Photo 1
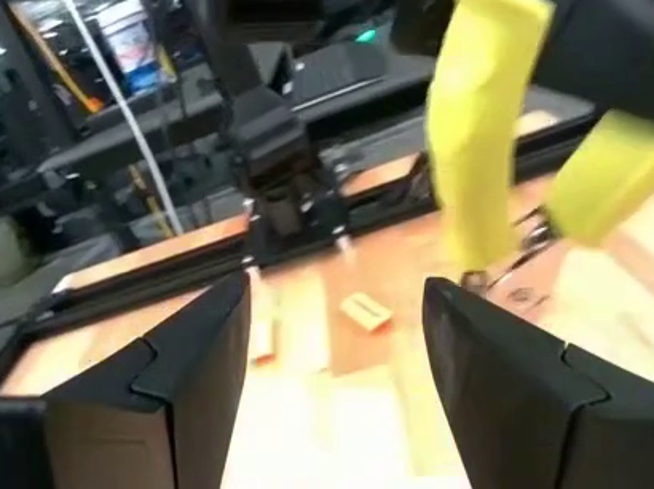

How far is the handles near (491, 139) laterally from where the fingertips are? Right: 3 cm.
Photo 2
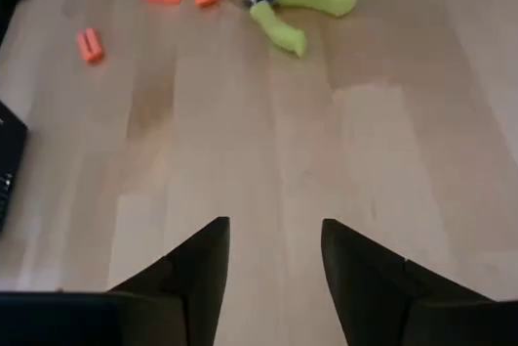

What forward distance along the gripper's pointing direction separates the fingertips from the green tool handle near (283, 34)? 20 cm.
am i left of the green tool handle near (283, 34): Yes.
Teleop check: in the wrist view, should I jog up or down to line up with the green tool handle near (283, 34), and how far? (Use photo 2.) Up: 8 cm.
